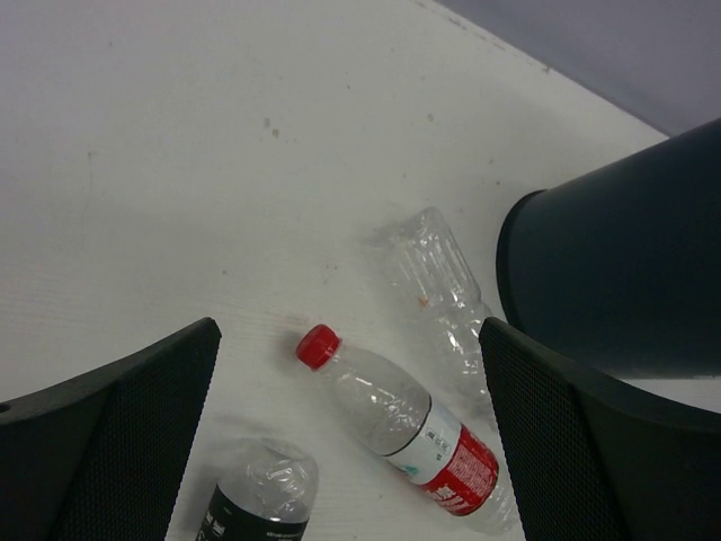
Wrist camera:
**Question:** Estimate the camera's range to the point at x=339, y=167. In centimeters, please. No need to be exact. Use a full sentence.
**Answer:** Judging by eye, the point at x=339, y=167 is 41 centimeters from the camera.

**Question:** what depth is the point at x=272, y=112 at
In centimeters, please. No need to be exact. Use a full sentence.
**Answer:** Relative to the camera, the point at x=272, y=112 sits at a depth of 38 centimeters.

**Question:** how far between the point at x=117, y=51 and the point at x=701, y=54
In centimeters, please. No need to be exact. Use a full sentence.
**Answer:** Measured in 3D, the distance from the point at x=117, y=51 to the point at x=701, y=54 is 72 centimeters.

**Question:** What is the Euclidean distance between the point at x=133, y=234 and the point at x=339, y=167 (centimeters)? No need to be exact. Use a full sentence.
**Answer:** A string stretched from the point at x=133, y=234 to the point at x=339, y=167 would measure 18 centimeters.

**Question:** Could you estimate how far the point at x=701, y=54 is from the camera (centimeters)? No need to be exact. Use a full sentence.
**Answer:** Seen from the camera, the point at x=701, y=54 lies at a depth of 60 centimeters.

